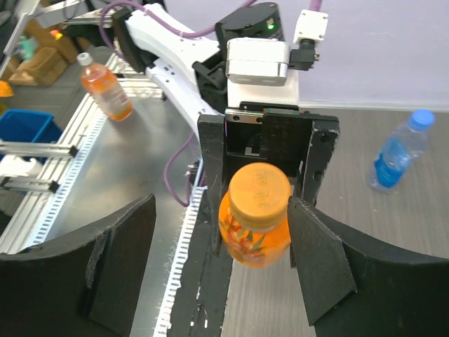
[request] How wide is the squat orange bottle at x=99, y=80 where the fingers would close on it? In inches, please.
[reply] It's about 3.2 in across.
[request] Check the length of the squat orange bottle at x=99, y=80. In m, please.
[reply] Around 0.201 m long.
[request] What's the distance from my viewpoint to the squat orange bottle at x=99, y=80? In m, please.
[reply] Around 0.715 m.
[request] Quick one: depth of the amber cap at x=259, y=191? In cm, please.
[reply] Somewhere near 16.9 cm.
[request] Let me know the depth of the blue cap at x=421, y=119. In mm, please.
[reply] 432 mm from the camera.
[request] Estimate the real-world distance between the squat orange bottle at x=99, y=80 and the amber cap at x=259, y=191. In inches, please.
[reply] Roughly 27.3 in.
